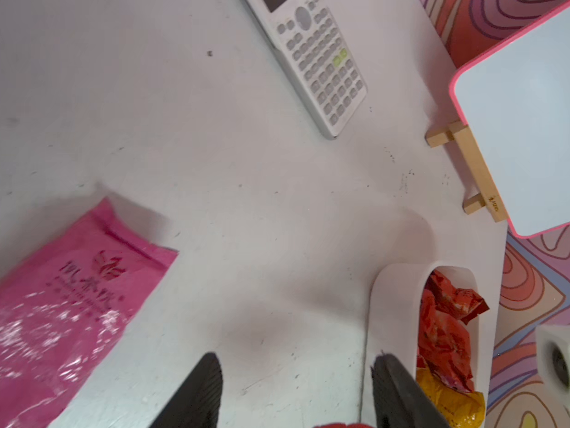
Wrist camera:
Prompt: A curtain is raised over the photo from its bottom edge. Which of the calculator or the pink sachet near (24,350) gets covered first?
Response: the pink sachet

Prompt: Viewed from the camera, which direction does the calculator move if it trades places with the pink sachet near (24,350): right or left?
Response: left

Prompt: If you stood behind the lens, would the calculator be on your right compared to the pink sachet near (24,350)?
Response: yes

Prompt: With fake shallow focus locked on the nearest part of the scene, which of the pink sachet near (24,350) or the calculator would look softer?
Response: the calculator

Prompt: If the photo is cropped starting at the upper edge, would the calculator be removed before the pink sachet near (24,350)?
Response: yes

